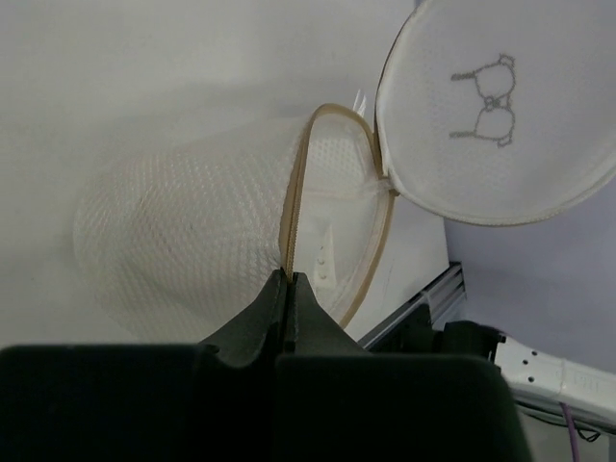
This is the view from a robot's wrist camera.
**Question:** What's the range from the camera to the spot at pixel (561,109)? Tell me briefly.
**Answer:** About 24 cm.

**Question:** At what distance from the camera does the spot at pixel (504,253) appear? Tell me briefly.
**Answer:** 77 cm, roughly.

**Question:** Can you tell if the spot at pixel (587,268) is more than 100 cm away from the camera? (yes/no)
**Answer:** No.

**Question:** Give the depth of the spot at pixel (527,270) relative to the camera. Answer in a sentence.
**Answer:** Its depth is about 75 cm.

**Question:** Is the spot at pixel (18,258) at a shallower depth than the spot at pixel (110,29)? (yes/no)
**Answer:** Yes.

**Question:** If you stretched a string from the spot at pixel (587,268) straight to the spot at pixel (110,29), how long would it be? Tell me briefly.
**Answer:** Around 80 cm, point to point.

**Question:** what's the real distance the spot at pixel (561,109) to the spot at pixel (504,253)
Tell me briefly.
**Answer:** Approximately 60 cm.

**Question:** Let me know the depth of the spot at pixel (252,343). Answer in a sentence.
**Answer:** It's roughly 8 cm from the lens.

